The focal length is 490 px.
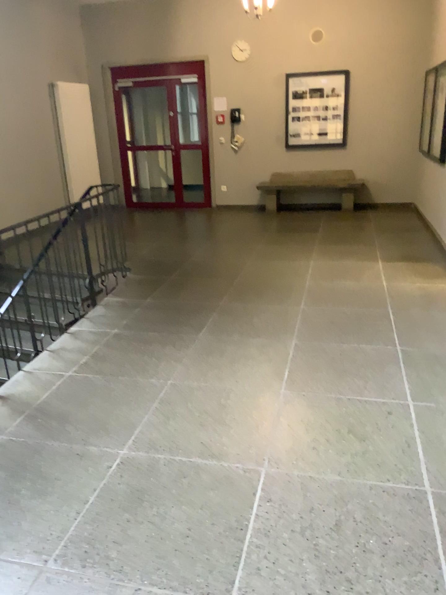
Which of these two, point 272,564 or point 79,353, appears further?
point 79,353

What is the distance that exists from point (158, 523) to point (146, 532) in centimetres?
6

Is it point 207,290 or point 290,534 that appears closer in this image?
point 290,534

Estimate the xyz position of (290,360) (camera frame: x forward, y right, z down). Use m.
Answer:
(3.17, 0.44, 0.45)

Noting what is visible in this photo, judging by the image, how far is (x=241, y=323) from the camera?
12.3 ft

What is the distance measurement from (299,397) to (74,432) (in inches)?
48.0

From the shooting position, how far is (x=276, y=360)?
125 inches

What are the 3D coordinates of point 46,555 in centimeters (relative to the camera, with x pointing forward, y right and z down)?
(182, -65, 98)

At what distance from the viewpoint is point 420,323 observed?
11.8 feet

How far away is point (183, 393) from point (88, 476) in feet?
2.60

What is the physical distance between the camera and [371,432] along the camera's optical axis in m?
2.41

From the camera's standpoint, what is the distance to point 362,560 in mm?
1735

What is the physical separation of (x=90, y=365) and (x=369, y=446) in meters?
1.82

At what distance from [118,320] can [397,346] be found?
209cm

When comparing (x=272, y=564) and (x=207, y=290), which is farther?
(x=207, y=290)

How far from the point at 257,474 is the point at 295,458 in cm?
20

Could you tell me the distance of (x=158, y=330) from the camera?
3.71 m

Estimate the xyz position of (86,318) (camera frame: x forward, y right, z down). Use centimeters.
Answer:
(399, -110, 22)

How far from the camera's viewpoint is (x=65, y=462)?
2305mm

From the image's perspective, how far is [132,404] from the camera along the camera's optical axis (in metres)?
2.77

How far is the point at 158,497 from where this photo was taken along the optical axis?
2.06m

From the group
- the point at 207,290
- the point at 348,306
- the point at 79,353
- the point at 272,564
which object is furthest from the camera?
the point at 207,290

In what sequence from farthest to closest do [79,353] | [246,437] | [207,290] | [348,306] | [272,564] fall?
[207,290]
[348,306]
[79,353]
[246,437]
[272,564]
